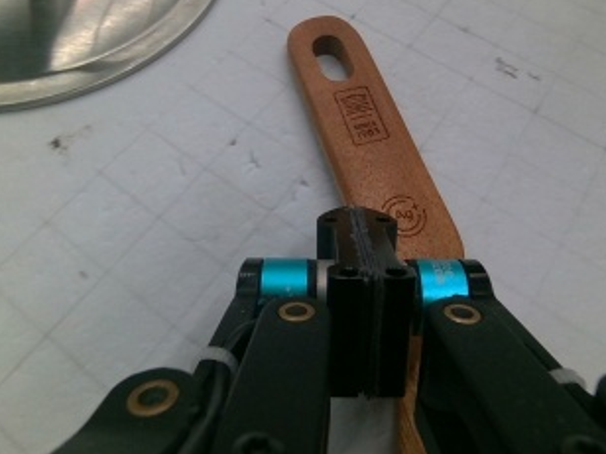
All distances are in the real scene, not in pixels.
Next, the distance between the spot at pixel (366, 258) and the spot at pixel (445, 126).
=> approx 3.0 inches
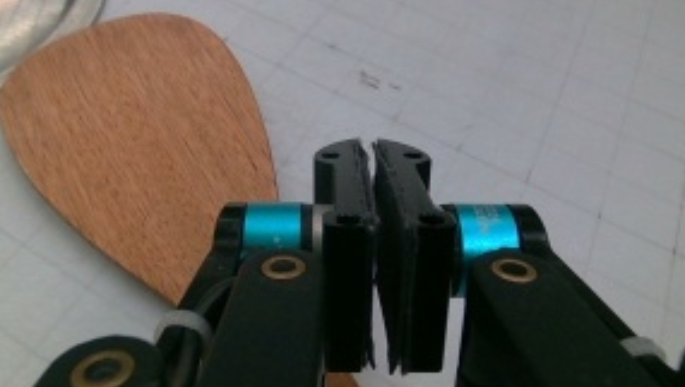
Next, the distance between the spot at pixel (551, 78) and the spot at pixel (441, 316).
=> approx 6.1 inches
